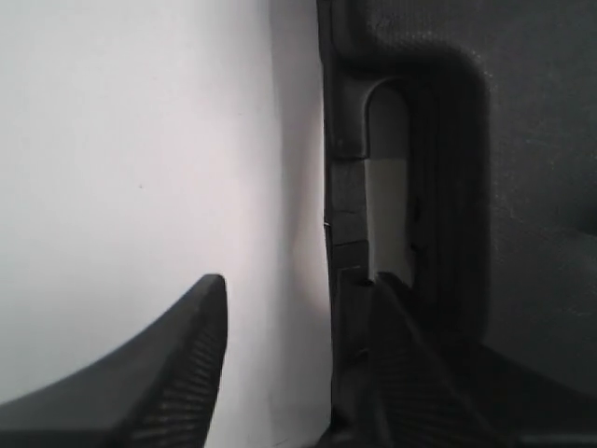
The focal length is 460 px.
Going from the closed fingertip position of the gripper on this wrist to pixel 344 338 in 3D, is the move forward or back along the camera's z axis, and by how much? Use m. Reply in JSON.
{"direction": "forward", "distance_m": 0.041}

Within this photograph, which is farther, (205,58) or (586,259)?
(205,58)

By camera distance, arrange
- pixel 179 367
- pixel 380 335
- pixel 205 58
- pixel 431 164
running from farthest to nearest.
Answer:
pixel 205 58
pixel 431 164
pixel 380 335
pixel 179 367

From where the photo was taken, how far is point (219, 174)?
0.664ft

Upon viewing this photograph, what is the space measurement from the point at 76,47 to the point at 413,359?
7.08 inches

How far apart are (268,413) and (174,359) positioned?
0.157m

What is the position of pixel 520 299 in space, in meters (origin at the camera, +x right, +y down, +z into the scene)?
(0.078, 0.034, 0.163)

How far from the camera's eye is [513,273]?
6.37 inches

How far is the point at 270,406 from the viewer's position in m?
0.214

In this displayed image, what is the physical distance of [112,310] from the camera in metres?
0.201

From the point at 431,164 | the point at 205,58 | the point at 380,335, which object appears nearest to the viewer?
the point at 380,335

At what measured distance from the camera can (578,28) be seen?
161 millimetres

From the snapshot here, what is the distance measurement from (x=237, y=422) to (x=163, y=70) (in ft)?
0.527

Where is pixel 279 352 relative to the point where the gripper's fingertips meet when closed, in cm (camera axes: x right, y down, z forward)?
(-1.0, 3.7, 9.3)

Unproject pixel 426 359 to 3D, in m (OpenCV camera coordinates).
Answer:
(0.023, 0.027, 0.081)

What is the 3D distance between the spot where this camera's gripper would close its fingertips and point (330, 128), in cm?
7.2

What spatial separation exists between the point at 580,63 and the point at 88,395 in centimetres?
17.7

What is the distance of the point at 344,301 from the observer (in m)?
0.161

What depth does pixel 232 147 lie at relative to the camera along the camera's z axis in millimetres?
202

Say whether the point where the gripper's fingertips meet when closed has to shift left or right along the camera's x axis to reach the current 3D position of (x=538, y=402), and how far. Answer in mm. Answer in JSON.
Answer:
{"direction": "right", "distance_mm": 30}

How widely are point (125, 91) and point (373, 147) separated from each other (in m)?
0.110

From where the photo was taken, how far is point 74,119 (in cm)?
19.3

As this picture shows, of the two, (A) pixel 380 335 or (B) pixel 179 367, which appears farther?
(A) pixel 380 335

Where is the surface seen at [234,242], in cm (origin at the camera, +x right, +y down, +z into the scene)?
(-2.8, 1.7, 20.6)

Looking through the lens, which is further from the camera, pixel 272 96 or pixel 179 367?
pixel 272 96

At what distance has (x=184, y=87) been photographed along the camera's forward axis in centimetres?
19.8

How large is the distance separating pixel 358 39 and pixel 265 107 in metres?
0.062
